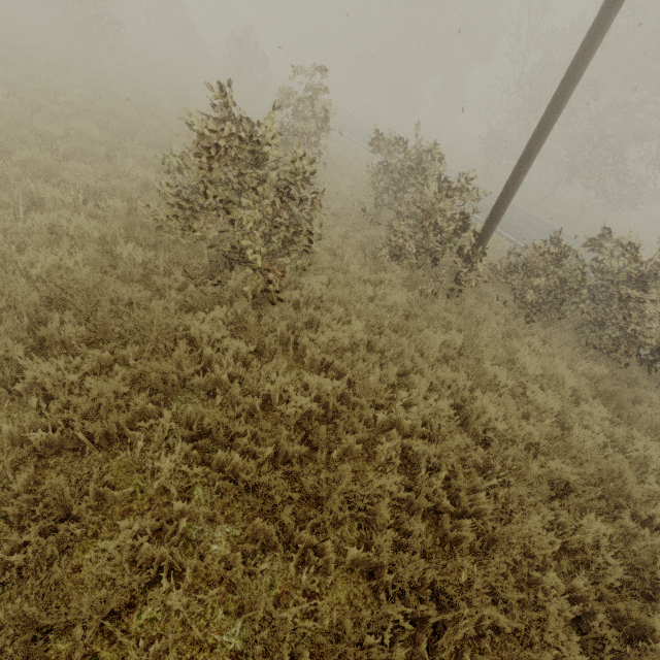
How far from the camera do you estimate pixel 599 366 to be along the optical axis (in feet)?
23.3

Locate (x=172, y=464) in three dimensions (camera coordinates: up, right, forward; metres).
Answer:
(-1.28, -1.49, 3.13)

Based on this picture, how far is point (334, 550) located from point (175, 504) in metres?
1.64

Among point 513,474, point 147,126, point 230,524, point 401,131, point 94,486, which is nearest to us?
point 94,486

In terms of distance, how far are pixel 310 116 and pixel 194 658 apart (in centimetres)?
1014

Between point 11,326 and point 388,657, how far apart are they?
17.0ft

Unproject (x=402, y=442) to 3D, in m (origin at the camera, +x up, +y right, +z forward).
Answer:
(-1.54, 0.99, 4.50)

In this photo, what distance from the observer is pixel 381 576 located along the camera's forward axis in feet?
10.7

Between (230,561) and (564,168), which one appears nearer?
(230,561)

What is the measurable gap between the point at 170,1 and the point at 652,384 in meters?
30.9

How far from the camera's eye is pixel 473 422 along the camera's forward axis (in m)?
5.16

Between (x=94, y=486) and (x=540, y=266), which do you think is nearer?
(x=94, y=486)

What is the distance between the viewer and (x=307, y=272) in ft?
21.9

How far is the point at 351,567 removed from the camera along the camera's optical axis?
3.39 meters

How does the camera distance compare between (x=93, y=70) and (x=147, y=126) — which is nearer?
(x=147, y=126)

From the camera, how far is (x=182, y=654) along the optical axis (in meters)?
2.60

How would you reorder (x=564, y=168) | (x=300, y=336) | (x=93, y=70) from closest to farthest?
(x=300, y=336) → (x=93, y=70) → (x=564, y=168)

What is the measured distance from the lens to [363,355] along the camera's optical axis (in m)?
5.56

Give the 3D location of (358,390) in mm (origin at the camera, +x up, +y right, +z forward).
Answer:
(-858, 403, 4691)

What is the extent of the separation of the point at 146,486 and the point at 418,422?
3394mm

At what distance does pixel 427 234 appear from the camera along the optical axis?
7418 millimetres

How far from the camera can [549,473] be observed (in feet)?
15.7
